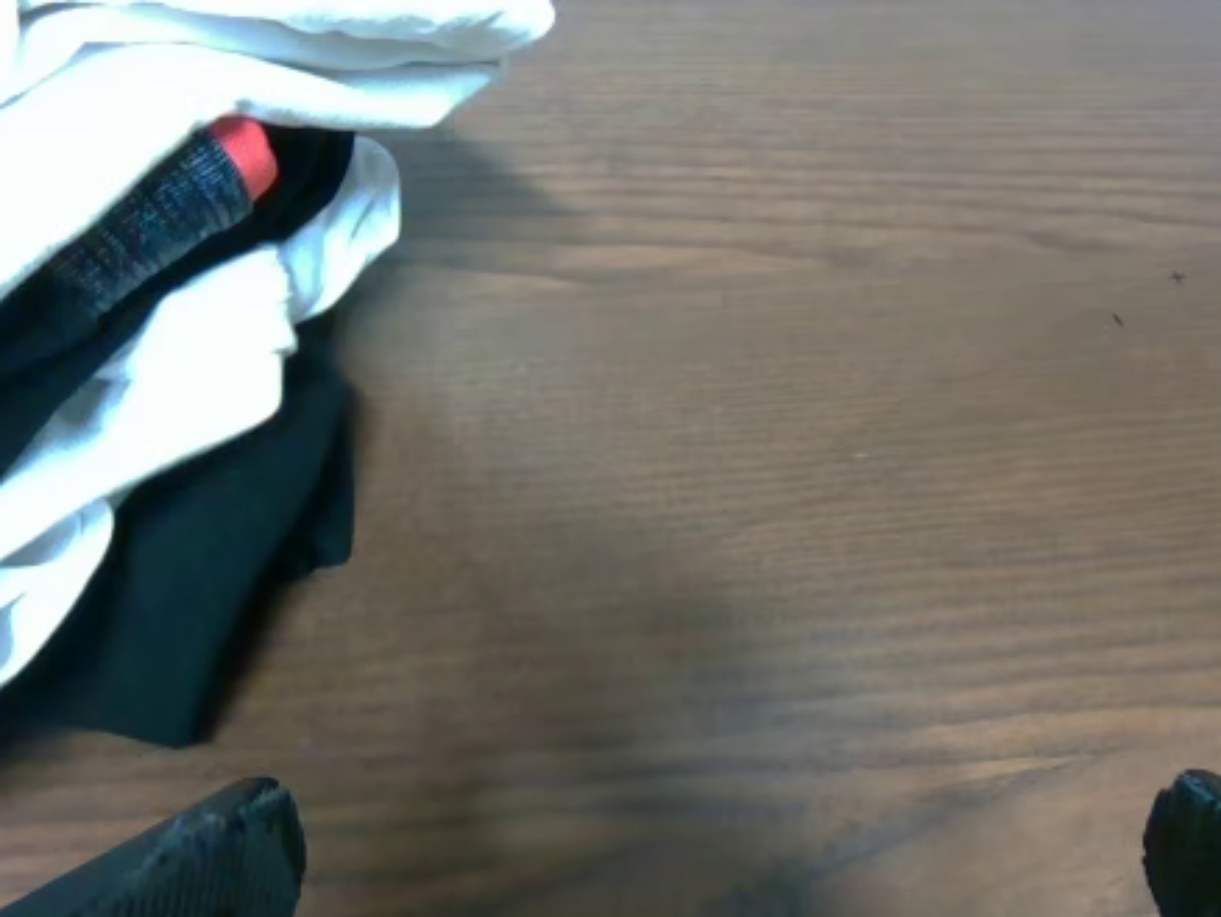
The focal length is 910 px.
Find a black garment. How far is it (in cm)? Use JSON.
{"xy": [235, 519], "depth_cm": 19.6}
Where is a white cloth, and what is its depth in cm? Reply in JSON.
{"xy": [185, 388], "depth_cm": 17.5}
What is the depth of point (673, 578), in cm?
23.5
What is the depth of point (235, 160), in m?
0.166
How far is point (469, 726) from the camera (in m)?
0.208
